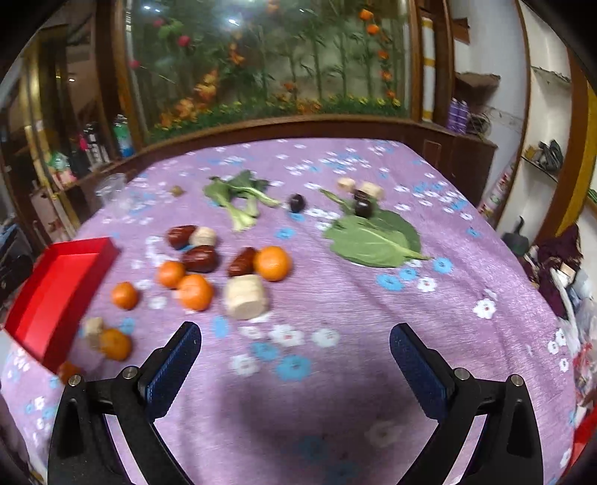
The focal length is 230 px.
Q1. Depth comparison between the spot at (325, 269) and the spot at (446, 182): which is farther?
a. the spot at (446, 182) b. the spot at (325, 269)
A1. a

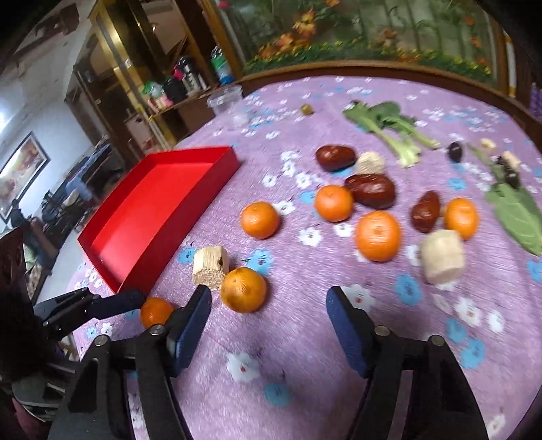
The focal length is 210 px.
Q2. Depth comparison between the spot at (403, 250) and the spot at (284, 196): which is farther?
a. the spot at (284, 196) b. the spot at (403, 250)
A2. a

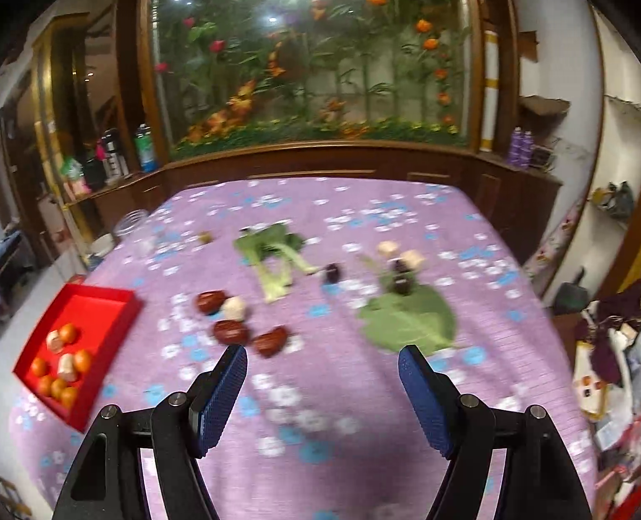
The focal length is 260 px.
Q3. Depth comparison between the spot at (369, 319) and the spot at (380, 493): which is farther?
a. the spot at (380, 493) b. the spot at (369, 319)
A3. b

